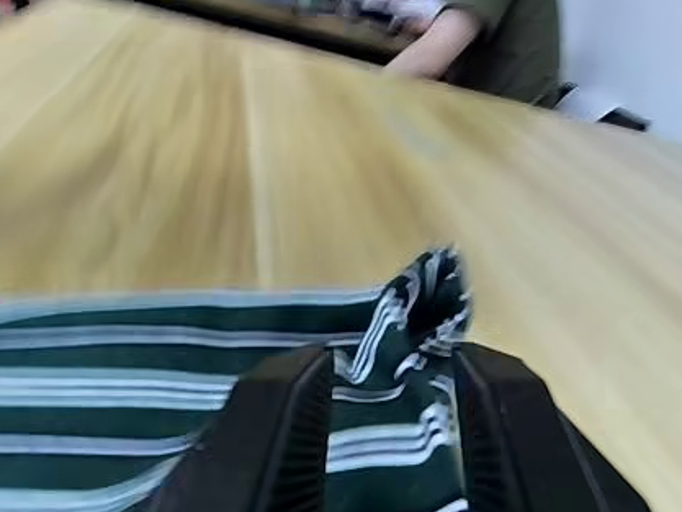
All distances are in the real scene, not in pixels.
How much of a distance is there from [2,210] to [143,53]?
34.6 cm

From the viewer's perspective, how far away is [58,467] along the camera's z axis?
14.4 cm

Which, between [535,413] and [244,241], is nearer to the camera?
[535,413]

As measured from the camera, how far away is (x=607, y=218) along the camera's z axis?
454mm

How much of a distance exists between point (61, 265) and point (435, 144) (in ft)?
1.299

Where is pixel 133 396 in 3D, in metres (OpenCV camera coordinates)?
(-0.068, 0.046, 0.167)

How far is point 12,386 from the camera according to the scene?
164 millimetres

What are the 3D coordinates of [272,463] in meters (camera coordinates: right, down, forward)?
(-0.009, 0.026, 0.061)

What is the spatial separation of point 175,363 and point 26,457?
2.01 inches

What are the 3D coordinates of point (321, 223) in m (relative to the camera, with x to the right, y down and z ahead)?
(-0.012, -0.020, 0.324)

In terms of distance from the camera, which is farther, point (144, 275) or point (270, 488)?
point (144, 275)

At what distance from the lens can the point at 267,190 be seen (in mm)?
347

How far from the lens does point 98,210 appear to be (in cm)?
27.8

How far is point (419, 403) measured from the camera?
6.76 inches

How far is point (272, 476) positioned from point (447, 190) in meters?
0.384

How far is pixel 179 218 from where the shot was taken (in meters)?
0.290

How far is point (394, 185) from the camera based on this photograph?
40.6 centimetres

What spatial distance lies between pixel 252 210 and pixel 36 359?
0.540ft

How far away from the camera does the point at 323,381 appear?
8.7 centimetres

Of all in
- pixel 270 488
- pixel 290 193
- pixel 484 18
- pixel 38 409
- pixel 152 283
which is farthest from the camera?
pixel 484 18

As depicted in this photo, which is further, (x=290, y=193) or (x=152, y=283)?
(x=290, y=193)

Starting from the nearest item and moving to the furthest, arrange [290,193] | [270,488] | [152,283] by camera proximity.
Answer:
[270,488], [152,283], [290,193]

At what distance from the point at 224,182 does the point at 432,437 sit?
23.4cm
